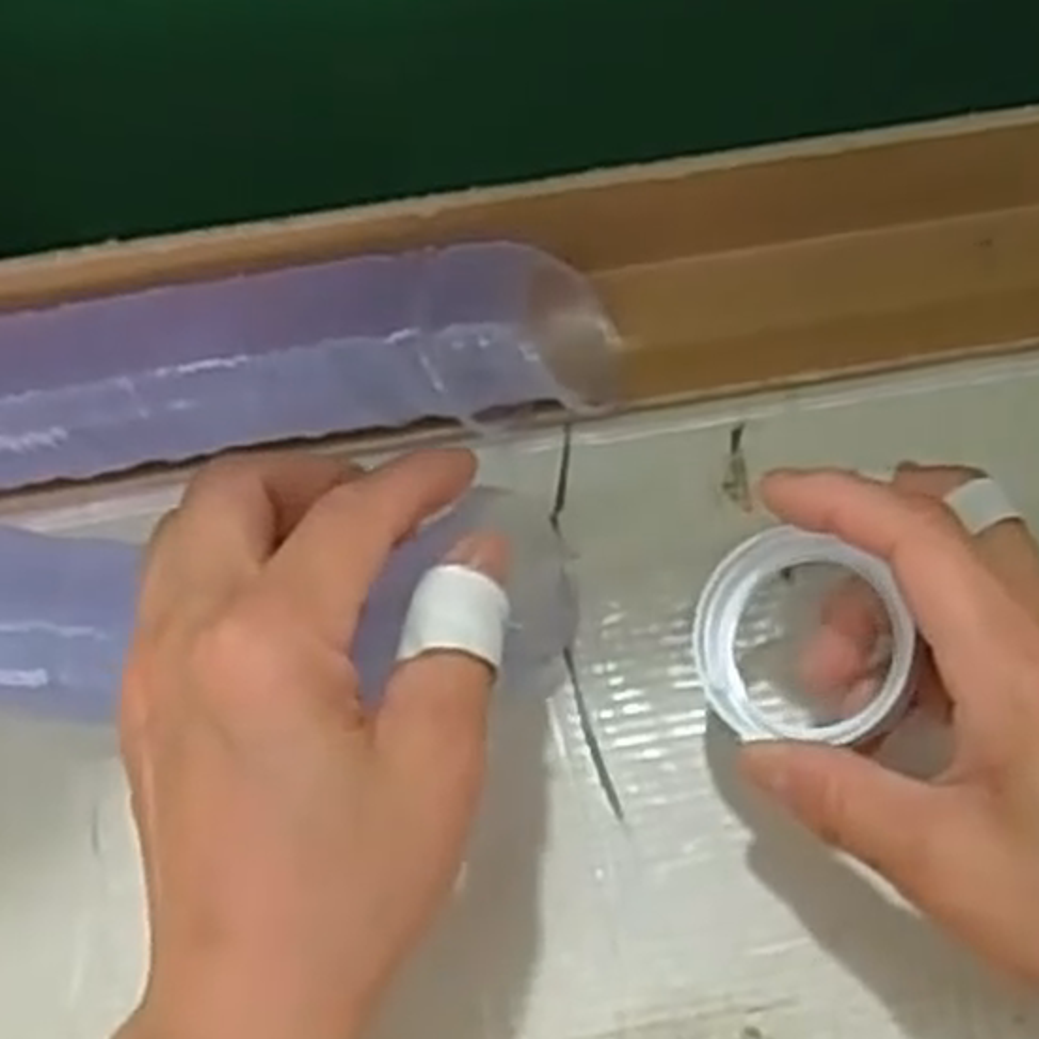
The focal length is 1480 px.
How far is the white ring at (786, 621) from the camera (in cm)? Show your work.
Opposite edges: (692, 635), (918, 635)
True size ≈ 5.4 cm
Size in the image = 918 - 692 = 226 px
Distance = focal length · true size / size in the image = 1480 · 5.4 / 226 = 35.4 cm
